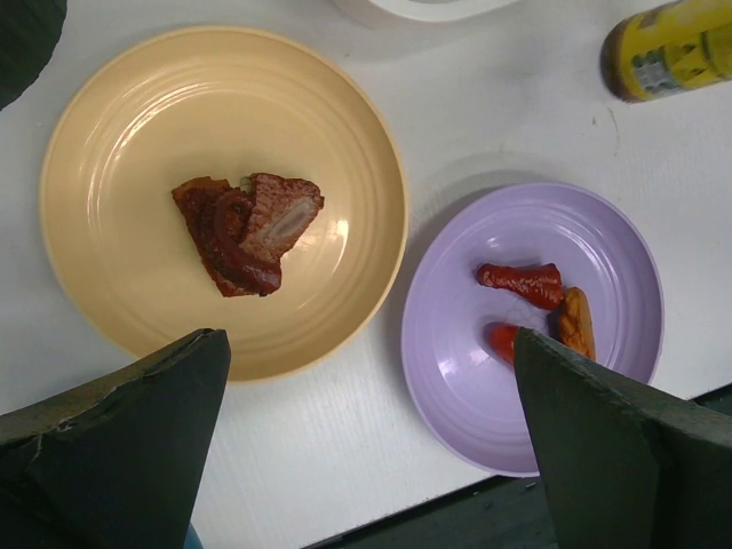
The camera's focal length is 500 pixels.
To slide the yellow plate at (220, 103) to the horizontal centre of the photo, which way should it move, right or left?
right
If a plan requires the yellow-capped bottle at (692, 45) to be left of the gripper in the camera view, is that requirement met?
no
